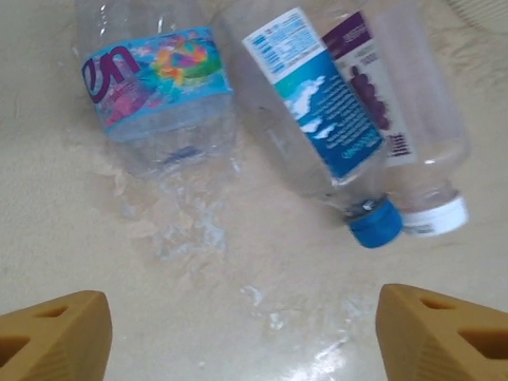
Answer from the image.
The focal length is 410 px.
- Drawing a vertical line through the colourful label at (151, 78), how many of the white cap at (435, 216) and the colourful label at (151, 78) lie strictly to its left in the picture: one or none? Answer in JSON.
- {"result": "none"}
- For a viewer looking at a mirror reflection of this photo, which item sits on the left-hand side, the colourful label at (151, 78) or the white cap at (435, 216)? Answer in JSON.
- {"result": "the white cap"}
